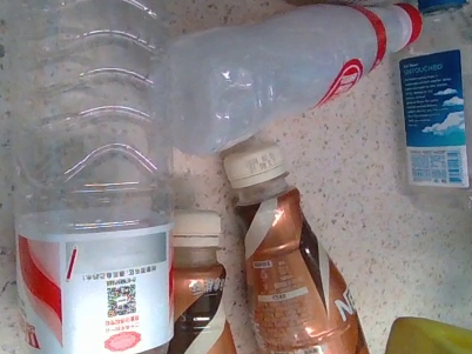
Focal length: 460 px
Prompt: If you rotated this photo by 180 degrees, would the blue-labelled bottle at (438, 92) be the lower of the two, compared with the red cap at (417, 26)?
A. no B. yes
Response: A. no

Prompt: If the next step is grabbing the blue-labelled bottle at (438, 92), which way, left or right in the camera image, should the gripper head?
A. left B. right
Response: B. right

